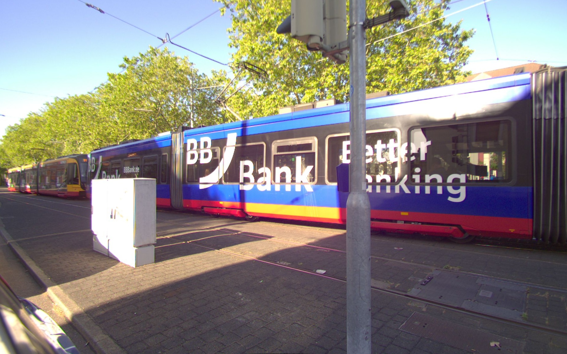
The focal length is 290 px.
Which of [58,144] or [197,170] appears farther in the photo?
[58,144]

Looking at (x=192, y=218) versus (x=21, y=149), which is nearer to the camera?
(x=192, y=218)

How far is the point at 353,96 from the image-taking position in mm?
1851

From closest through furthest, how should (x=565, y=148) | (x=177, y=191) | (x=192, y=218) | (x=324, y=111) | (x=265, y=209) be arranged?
(x=565, y=148)
(x=324, y=111)
(x=265, y=209)
(x=192, y=218)
(x=177, y=191)

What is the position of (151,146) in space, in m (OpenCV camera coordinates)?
(-5.65, -1.28, 13.07)

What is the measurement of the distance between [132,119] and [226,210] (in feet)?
74.1

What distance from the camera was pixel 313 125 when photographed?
26.1 ft

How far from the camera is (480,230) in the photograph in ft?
18.8

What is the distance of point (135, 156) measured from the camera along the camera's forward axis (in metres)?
14.5

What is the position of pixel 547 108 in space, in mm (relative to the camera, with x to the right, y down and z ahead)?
(4731, -1162, 5184)

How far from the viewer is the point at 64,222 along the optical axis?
1035cm

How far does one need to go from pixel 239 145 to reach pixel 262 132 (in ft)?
3.22

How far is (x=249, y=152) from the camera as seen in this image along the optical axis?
12.3 m

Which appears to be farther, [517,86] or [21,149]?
[21,149]

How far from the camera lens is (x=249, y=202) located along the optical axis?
30.2ft

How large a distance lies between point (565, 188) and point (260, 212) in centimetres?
679

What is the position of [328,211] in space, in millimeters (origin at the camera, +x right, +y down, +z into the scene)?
(1285, 906, 7614)

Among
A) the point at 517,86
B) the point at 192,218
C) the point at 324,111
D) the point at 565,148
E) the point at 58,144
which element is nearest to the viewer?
the point at 565,148

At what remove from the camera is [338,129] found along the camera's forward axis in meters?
7.46

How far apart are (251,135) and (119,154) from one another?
9.89 metres

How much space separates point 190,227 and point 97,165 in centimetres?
1074

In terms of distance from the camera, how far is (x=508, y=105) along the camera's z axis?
5.45 meters

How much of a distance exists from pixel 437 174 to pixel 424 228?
3.80 feet
